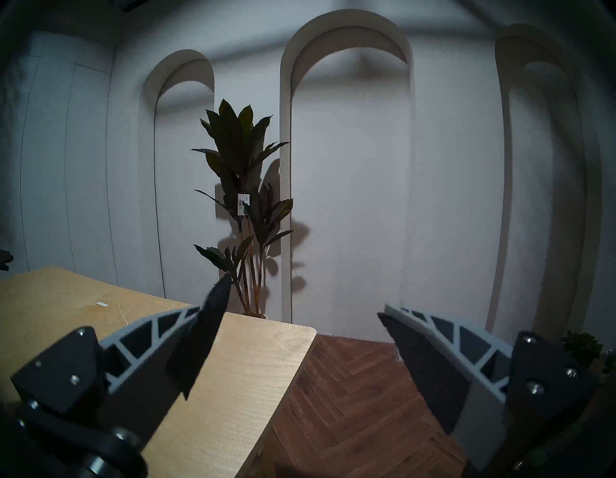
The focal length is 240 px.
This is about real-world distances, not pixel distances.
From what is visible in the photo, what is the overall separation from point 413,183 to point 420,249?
387 millimetres

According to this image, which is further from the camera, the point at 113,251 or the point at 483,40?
the point at 113,251

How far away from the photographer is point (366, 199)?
5.030ft

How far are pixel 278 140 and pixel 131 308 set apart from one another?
4.071 feet

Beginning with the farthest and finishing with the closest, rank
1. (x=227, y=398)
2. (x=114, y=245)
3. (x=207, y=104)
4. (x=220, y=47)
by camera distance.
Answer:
1. (x=114, y=245)
2. (x=207, y=104)
3. (x=220, y=47)
4. (x=227, y=398)

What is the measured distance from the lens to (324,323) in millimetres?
1749

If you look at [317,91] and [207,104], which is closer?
[317,91]

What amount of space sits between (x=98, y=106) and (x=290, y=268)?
2210 mm

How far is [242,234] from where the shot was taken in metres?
1.508

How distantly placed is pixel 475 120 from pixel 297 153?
1099 mm

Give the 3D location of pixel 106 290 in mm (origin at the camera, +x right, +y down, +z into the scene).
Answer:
(-578, 149, 603)

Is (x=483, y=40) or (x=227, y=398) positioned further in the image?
(x=483, y=40)

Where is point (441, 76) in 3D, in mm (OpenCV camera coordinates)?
(762, -903, 1135)

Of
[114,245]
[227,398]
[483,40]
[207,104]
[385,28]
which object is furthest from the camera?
[114,245]

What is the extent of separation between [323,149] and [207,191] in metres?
0.970

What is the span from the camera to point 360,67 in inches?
55.65

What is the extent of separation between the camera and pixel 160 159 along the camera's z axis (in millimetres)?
1932

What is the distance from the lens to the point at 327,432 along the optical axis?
938 millimetres

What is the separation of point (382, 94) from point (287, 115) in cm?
63.5

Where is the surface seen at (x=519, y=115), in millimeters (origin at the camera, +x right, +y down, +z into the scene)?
(1357, -788, 1185)

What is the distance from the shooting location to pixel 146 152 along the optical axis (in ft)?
6.114

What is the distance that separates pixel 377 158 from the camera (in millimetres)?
1473

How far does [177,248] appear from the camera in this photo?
78.99 inches
